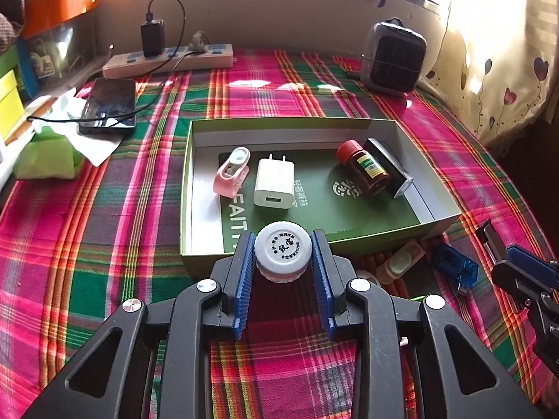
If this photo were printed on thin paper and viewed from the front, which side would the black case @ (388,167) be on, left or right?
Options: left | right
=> right
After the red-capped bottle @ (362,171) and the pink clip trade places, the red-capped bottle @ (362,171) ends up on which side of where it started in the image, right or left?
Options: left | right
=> left
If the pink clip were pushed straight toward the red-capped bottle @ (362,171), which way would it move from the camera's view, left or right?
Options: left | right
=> right
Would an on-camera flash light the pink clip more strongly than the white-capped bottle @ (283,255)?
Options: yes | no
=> no
